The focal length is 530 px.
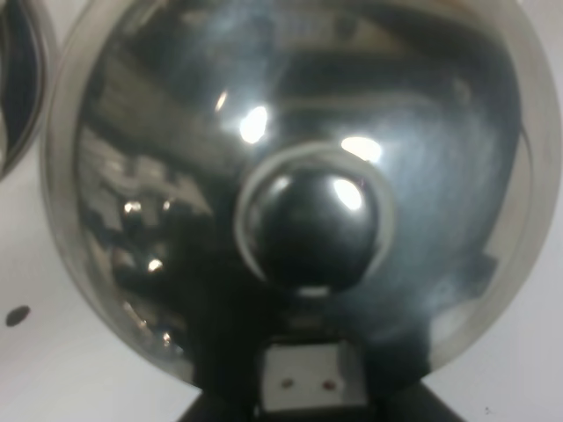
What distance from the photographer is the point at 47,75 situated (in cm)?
16.3

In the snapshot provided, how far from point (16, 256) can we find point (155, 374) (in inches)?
5.04

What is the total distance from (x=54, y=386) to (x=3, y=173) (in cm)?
12.2

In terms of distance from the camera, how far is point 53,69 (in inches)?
6.41

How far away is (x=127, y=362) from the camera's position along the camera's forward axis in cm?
27.5

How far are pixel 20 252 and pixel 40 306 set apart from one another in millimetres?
31

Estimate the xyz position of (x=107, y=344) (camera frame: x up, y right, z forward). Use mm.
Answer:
(-62, -83, 256)

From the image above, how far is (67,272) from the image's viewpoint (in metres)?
0.215

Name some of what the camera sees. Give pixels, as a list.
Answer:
- knobbed lid (309,225)

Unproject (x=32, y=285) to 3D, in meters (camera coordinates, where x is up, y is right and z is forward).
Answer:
(-0.028, -0.096, 0.208)

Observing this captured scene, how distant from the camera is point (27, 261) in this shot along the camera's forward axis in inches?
7.85

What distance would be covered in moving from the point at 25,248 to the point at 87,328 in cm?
6.0

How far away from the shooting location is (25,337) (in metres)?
0.222

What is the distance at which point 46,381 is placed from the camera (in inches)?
9.69

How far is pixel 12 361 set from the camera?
0.226m
